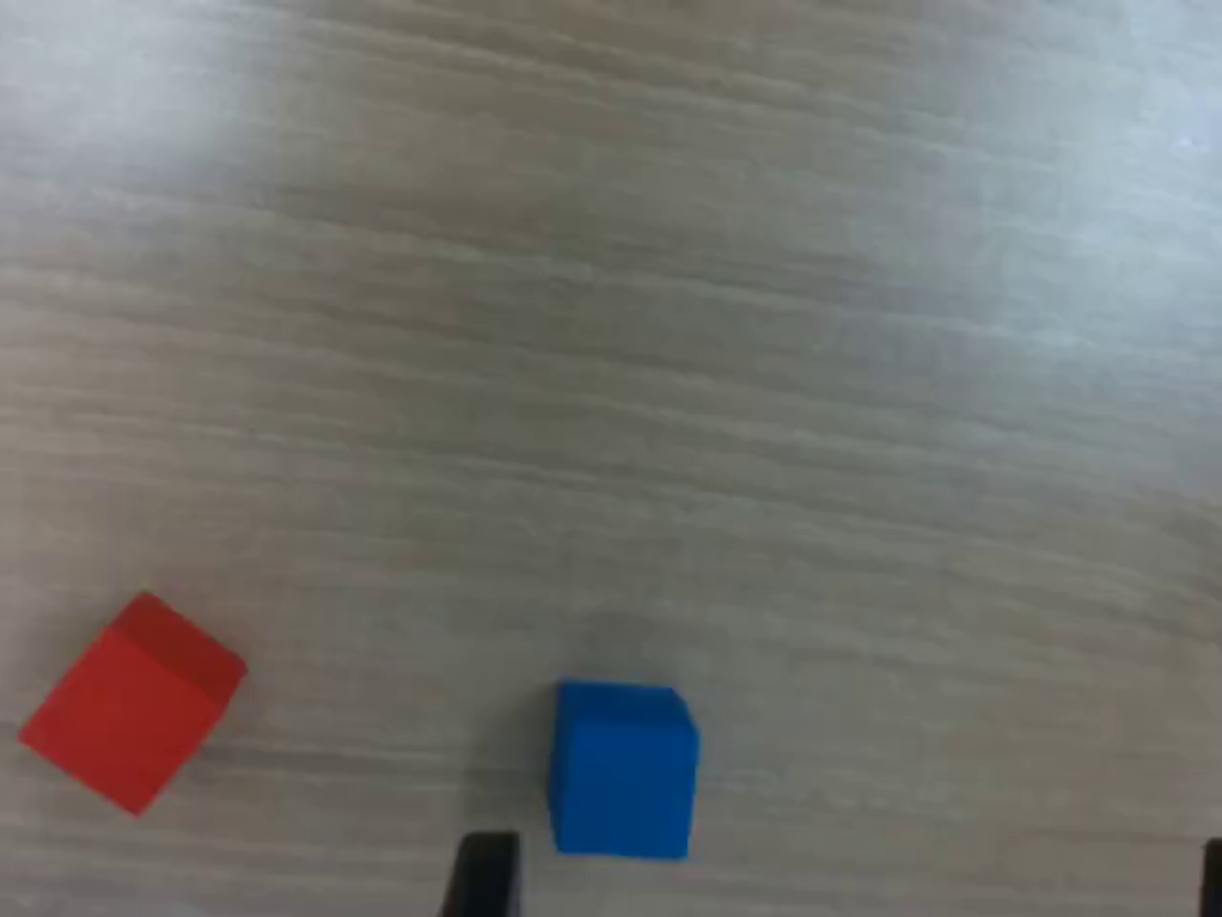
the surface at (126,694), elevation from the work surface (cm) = 2.6
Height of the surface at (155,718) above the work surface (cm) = 2.6
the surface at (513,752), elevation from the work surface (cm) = 0.0
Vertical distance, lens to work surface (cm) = 23.4
